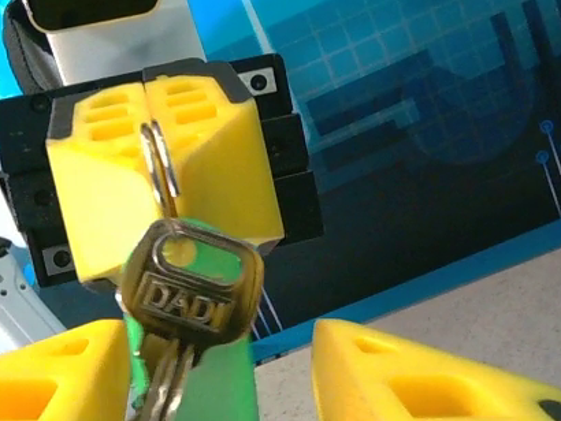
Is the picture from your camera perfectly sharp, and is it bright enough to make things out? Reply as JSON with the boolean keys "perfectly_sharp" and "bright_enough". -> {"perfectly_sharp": false, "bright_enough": true}
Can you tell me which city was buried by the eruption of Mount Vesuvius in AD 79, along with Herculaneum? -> Pompeii
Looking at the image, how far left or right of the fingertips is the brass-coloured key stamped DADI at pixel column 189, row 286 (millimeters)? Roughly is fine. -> Best guess: 5 mm left.
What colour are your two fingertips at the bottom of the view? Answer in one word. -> Yellow
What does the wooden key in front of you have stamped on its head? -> It's metal, stamped DADI
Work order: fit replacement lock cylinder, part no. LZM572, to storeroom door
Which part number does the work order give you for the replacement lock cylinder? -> LZM572
